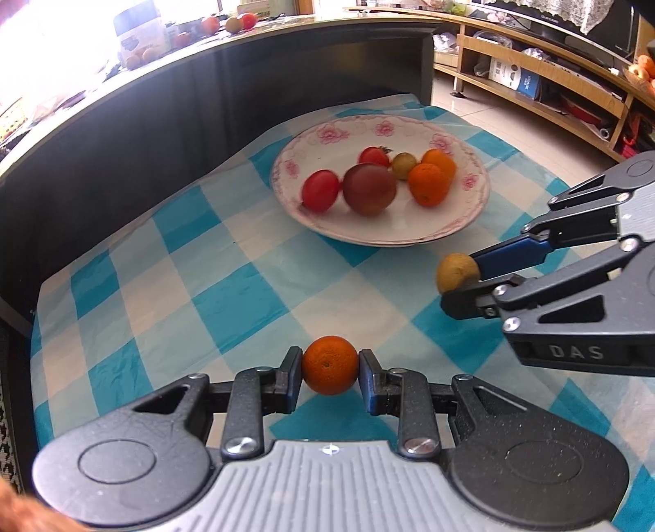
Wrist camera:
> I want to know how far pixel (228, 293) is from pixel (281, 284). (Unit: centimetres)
4.1 centimetres.
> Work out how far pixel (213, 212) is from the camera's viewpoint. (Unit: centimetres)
26.3 centimetres.
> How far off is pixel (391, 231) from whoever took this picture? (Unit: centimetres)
22.6 centimetres.
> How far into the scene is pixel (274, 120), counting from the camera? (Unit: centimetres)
28.9 centimetres.
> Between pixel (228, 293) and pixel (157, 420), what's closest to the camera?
Pixel (157, 420).
